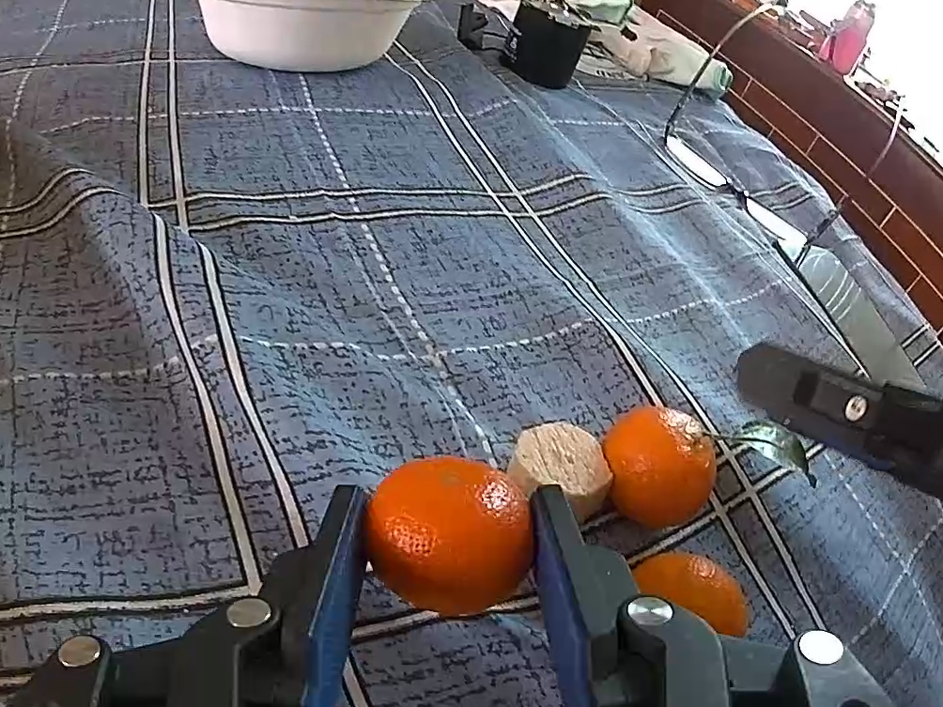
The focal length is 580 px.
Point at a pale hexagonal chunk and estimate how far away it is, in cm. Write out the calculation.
Location: (561, 464)
Edges: (516, 440), (609, 489)
Apparent size = √((609 − 516)² + (489 − 440)²) = 105 px
Physical size ≈ 3.0 cm
Distance from the camera = focal length × physical size / apparent size = 580 × 3.0 / 105 = 16.6 cm
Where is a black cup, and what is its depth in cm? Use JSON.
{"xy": [546, 42], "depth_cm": 36.6}
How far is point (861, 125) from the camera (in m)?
0.773
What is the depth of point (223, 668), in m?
0.063
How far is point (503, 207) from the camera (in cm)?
25.9
